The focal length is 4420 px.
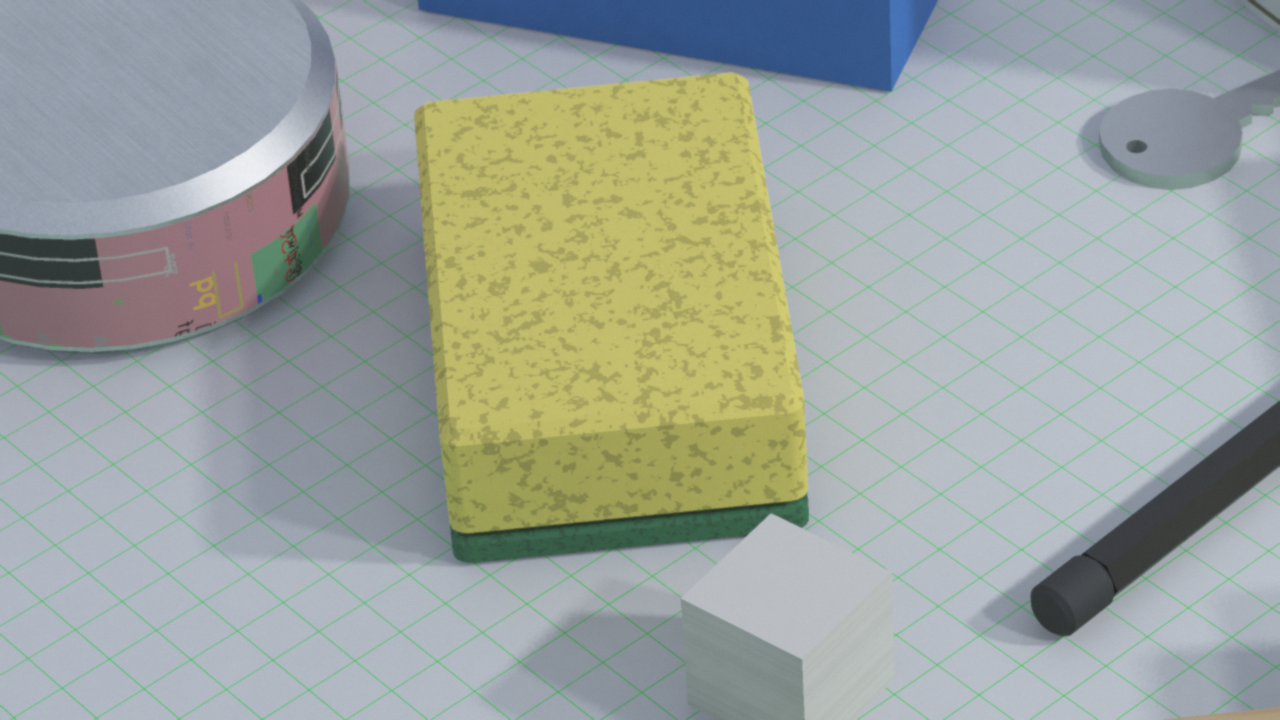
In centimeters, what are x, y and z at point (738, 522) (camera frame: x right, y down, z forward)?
(1.7, 2.8, 74.8)

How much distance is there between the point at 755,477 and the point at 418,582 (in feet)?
0.20

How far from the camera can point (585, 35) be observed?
0.86 meters

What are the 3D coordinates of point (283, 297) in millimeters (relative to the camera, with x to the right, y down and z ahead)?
(-65, -11, 806)

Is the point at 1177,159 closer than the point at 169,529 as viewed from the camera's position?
No

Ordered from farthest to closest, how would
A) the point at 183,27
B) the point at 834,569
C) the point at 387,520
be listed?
the point at 183,27, the point at 387,520, the point at 834,569

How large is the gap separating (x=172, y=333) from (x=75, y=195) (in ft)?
0.11

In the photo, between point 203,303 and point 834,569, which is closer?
point 834,569

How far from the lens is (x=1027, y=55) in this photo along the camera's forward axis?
849 millimetres

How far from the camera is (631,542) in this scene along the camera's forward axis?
74.9 cm

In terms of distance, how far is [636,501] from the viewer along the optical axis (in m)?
0.74

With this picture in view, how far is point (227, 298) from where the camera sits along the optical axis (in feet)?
2.60

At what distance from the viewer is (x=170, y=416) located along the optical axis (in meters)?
0.78

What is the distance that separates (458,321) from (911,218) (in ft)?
0.34

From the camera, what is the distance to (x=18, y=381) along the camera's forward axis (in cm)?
79.3

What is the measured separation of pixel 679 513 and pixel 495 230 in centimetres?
6.2

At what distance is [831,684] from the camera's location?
0.71 m
